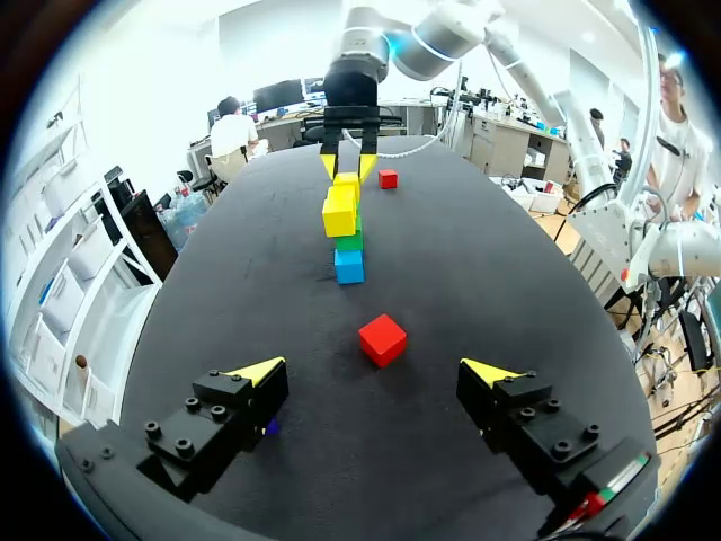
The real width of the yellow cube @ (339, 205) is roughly 3.2 cm.
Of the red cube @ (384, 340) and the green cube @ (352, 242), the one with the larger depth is the green cube.
